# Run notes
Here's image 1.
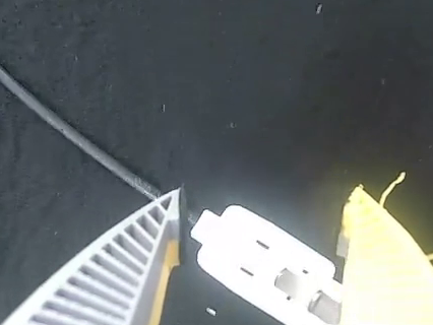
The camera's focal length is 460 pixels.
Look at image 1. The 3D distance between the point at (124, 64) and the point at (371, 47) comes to 4.7in.
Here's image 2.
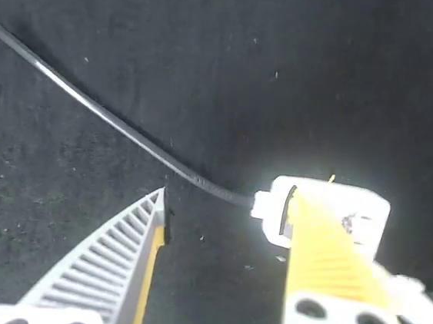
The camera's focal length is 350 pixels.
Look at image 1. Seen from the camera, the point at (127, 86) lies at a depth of 8.2in.
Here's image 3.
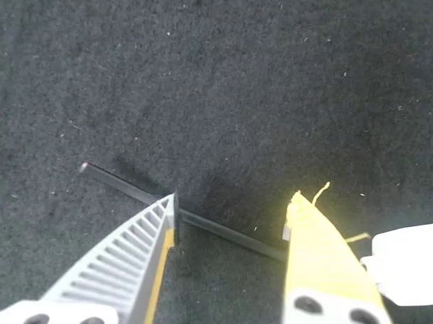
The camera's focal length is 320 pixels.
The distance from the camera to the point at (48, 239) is 5.6in.
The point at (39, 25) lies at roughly 5.6in from the camera.
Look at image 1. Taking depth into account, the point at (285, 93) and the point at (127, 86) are 2.9in apart.
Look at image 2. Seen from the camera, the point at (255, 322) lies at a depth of 7.2in.
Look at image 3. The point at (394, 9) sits 6.1in from the camera.
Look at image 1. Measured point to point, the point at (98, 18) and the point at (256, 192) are 4.2in apart.
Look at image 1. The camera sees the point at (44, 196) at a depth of 7.7in.
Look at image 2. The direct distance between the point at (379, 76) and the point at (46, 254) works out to 7.0in.
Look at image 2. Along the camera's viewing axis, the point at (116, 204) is 6.5in out.
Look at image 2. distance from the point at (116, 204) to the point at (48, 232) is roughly 1.4in
